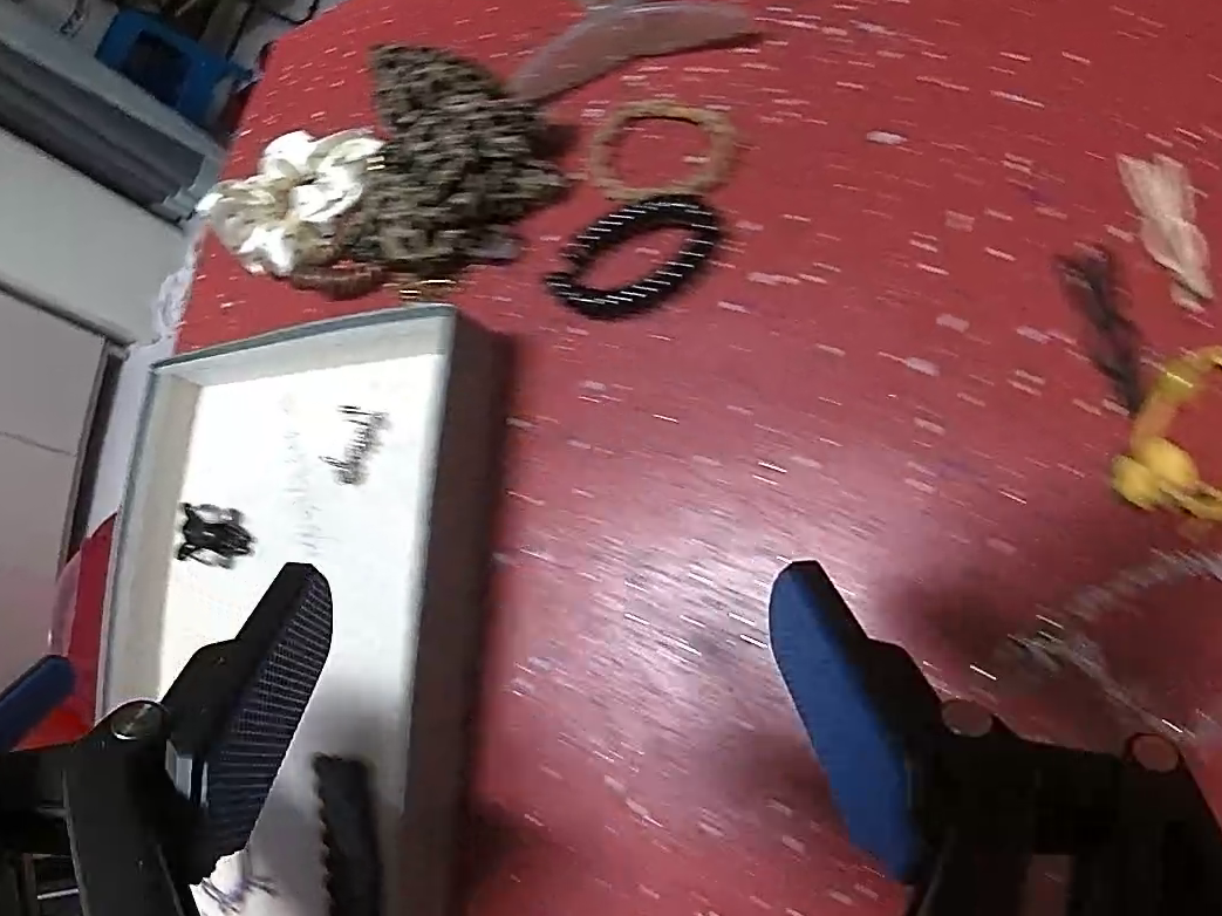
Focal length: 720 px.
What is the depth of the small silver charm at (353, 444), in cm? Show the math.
True size ~ 3.2 cm
Endpoints: (340, 482), (365, 410)
Size in the image = sqrt((365 - 340)**2 + (482 - 410)**2) = 76 px
Distance = focal length * true size / size in the image = 720 * 3.2 / 76 = 30.3 cm
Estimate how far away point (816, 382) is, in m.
0.211
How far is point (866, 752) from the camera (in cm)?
7.8
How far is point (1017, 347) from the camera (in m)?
0.182
